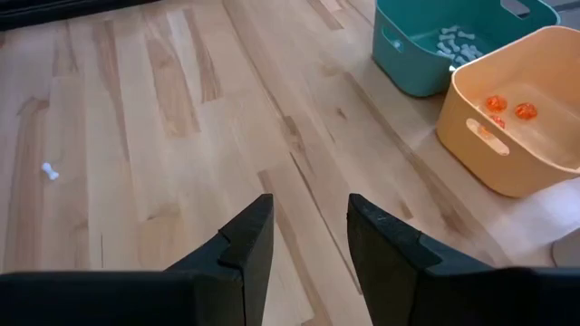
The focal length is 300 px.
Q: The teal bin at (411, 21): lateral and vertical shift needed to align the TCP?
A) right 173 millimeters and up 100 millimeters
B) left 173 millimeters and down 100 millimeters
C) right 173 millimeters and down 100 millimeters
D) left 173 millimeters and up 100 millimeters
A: A
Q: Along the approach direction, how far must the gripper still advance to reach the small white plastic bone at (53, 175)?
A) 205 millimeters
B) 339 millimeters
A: A
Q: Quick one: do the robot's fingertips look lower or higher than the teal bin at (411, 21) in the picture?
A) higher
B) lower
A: B
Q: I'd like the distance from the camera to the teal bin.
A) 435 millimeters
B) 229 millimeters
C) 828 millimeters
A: A
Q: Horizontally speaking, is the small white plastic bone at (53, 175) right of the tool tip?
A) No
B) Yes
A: A
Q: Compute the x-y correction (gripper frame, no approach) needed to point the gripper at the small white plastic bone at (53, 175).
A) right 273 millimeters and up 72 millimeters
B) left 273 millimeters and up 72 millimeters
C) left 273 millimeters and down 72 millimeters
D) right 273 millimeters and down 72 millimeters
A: C
